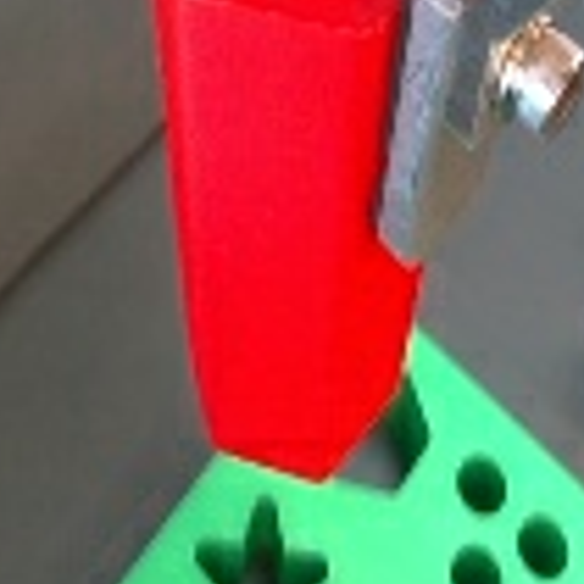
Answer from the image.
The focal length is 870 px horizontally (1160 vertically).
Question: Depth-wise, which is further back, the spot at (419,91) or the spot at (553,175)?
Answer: the spot at (553,175)

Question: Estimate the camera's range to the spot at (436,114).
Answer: 11.8 cm

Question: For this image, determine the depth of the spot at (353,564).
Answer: 37.5 cm

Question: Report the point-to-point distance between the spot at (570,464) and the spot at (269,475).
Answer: 16.5 cm

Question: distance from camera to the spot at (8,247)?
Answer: 47.2 cm

